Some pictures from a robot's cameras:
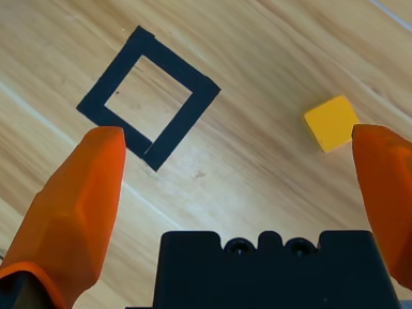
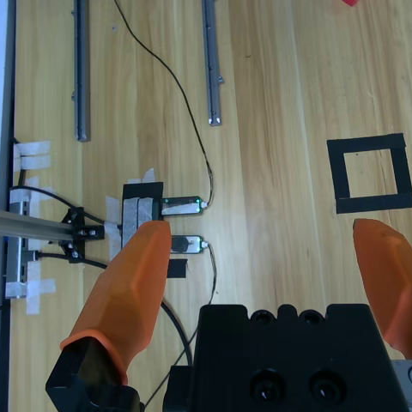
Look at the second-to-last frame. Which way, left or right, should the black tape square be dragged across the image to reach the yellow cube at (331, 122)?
right
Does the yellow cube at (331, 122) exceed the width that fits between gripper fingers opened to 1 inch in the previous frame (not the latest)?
Yes
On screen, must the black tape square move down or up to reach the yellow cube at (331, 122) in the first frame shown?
down
